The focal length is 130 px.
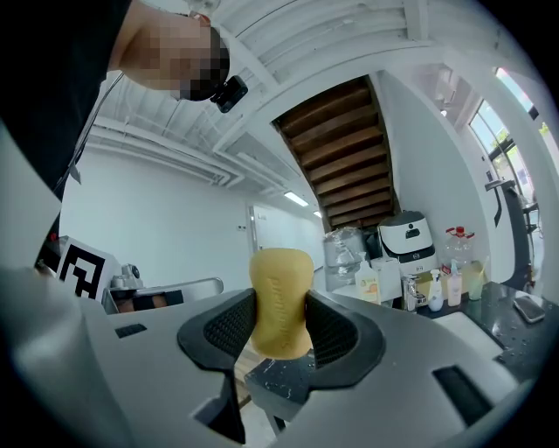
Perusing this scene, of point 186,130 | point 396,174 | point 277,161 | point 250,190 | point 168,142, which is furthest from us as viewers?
point 250,190

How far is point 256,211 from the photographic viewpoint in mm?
2730

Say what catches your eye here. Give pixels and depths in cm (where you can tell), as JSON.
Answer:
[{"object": "counter", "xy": [515, 305]}, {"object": "soap", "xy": [280, 297]}, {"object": "bottle", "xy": [367, 277], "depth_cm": 45.5}]

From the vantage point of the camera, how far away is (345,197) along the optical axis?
1999mm

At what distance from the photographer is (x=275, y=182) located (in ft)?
8.162

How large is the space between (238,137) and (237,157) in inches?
12.95

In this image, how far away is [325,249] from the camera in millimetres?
1554

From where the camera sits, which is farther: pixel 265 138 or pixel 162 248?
pixel 265 138

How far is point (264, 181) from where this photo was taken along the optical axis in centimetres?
254.0

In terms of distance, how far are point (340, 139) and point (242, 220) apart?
6.711 feet

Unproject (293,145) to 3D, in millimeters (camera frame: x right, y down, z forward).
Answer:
(164, -1050, 1571)

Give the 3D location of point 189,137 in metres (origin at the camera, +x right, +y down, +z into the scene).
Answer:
(-1.223, -1.189, 1.382)

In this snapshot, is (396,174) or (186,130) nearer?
(186,130)

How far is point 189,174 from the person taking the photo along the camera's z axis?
1707 millimetres

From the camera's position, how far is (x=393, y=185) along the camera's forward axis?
1.604 metres

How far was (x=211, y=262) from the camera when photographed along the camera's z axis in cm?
172.4

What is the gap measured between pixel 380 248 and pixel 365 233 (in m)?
0.595

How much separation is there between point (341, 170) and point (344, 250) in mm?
1129
